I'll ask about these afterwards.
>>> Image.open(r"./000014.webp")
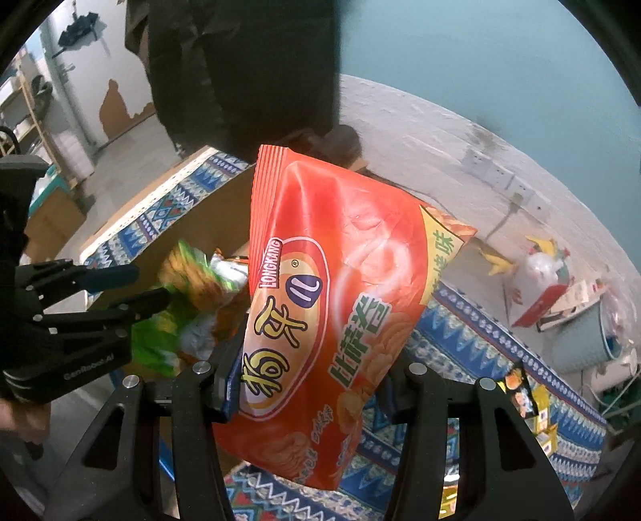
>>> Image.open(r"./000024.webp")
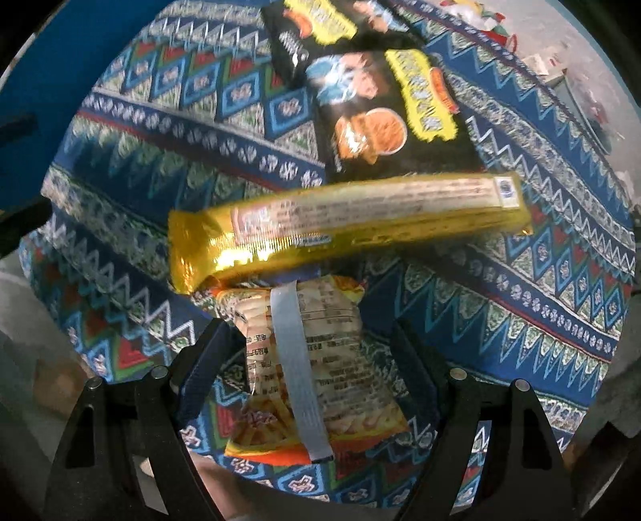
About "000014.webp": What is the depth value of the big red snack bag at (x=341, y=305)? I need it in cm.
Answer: The depth is 7.5 cm.
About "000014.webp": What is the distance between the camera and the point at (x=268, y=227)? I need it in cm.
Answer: The point at (x=268, y=227) sits about 8.4 cm away.
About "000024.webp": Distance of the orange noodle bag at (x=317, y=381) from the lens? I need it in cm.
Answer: Estimated at 7.5 cm.
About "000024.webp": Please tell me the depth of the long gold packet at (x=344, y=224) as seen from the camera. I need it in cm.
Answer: 9.9 cm, roughly.
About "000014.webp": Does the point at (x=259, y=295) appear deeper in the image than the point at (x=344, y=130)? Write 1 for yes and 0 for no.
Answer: 0
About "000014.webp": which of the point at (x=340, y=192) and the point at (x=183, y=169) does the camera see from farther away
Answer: That would be the point at (x=183, y=169).
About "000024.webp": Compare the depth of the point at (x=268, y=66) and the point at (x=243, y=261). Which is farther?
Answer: Looks like the point at (x=268, y=66).
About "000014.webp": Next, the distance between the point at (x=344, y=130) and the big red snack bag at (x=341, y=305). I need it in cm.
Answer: 89.9 cm or so.
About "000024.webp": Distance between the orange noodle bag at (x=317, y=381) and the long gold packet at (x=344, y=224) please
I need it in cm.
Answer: 6.1 cm
